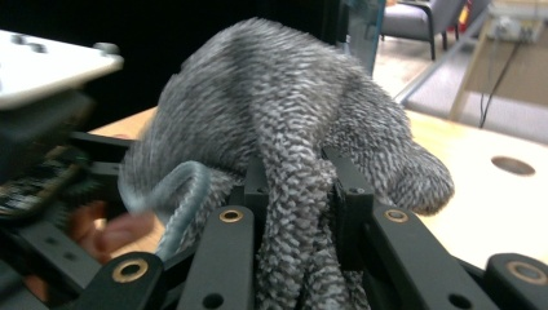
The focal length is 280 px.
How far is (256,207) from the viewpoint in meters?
0.074

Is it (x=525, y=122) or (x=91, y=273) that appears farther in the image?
(x=525, y=122)

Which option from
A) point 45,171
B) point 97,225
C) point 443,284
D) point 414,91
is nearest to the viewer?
point 443,284

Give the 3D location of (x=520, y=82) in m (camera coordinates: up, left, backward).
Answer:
(0.322, -1.094, -1.235)

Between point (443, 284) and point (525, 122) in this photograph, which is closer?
point (443, 284)

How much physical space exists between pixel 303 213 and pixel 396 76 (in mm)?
2652

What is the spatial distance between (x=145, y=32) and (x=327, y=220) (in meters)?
1.064

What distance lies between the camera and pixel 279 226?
0.231ft

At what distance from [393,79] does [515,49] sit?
1.168m

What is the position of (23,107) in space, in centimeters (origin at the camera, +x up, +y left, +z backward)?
(1.6, 8.6, -9.6)

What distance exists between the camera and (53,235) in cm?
10.9

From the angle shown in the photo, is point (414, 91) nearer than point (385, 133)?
No

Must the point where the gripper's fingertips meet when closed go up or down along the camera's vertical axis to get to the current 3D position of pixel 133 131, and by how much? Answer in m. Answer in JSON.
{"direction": "up", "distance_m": 0.047}

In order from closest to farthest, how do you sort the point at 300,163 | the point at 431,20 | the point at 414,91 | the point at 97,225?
the point at 300,163 → the point at 97,225 → the point at 414,91 → the point at 431,20

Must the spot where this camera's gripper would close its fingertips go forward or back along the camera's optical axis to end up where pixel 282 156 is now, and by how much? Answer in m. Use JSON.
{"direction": "back", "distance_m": 0.036}

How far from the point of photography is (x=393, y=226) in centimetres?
6.7

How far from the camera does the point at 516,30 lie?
46.04 inches

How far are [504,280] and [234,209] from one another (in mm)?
57

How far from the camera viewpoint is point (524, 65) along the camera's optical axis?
3.945 feet

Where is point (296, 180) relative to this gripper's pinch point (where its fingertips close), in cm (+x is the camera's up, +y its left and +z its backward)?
(0.0, 0.3, 4.0)

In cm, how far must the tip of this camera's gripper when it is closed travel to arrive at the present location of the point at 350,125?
2.8

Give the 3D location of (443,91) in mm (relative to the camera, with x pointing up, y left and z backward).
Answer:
(397, -1064, -1741)

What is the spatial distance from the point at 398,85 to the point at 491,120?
0.956 m

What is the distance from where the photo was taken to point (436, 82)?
1.801 m

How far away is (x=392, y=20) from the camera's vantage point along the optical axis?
268.1cm

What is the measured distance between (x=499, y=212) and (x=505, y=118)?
1.352 m

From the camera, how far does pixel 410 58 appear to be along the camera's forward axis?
284.0cm
